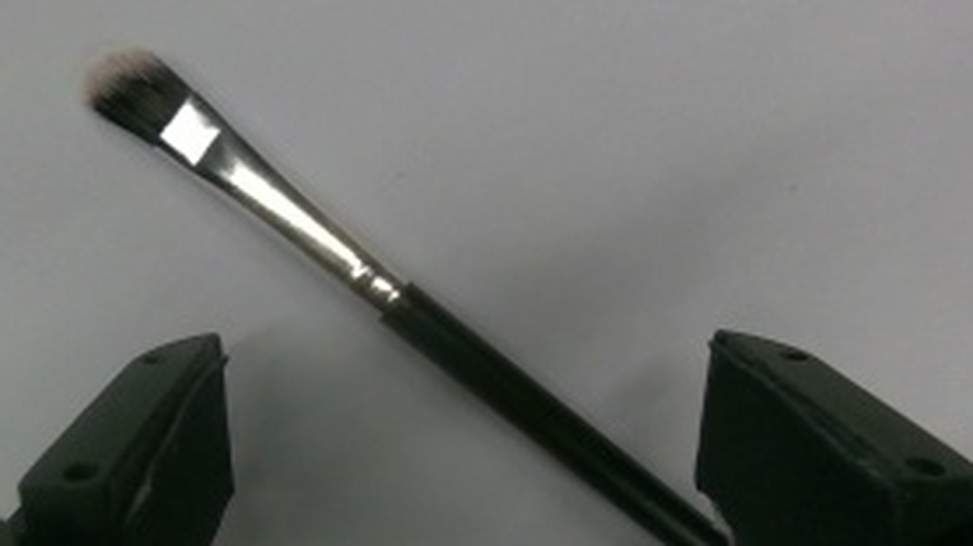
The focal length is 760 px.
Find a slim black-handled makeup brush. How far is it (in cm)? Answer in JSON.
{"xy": [141, 99], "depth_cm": 10.9}
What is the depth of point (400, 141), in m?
0.112
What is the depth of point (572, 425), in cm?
11.4
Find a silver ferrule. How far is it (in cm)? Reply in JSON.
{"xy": [204, 145], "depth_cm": 11.0}
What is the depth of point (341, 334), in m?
0.113
